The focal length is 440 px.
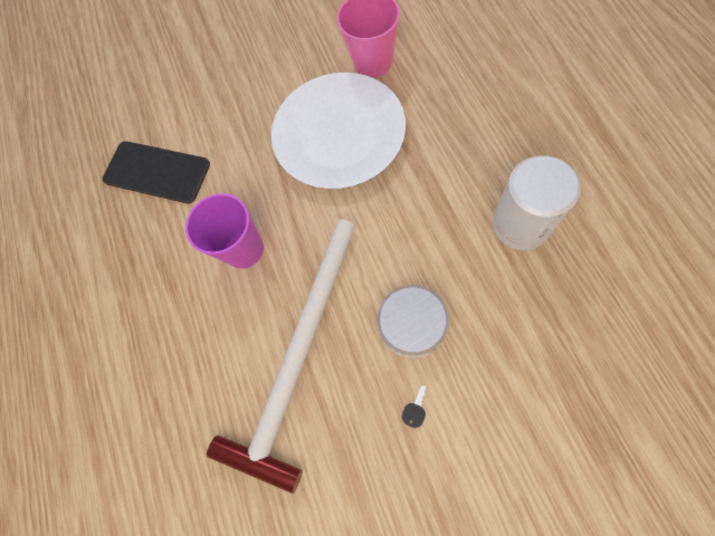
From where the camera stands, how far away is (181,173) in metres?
0.653

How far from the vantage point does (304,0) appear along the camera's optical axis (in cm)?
74.4

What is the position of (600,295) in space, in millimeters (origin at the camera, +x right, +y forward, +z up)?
(296, 538, -33)

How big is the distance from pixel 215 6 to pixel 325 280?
0.552 m

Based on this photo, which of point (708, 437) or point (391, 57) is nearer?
point (708, 437)

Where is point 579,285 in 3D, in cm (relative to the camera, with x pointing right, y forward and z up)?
(27.4, 54.5, -2.1)

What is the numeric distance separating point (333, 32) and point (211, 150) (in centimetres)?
27.6

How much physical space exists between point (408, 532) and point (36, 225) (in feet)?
2.197

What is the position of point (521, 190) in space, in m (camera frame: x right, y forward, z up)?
(0.176, 0.474, 0.083)

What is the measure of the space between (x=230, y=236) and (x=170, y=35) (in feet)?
1.338

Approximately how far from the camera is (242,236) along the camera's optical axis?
516mm

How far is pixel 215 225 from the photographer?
576 mm

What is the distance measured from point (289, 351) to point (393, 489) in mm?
197

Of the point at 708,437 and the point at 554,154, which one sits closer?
the point at 708,437

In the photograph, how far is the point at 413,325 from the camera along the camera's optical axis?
517 mm

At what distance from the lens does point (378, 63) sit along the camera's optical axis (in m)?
0.645

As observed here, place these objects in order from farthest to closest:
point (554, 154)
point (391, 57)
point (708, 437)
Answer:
1. point (391, 57)
2. point (554, 154)
3. point (708, 437)

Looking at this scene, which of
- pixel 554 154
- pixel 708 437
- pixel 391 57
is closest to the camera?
pixel 708 437

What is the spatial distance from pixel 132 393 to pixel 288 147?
0.392 m

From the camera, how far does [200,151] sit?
0.672 metres

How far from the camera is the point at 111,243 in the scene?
0.639 meters

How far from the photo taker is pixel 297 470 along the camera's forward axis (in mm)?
497

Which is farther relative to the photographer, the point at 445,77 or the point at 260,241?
the point at 445,77
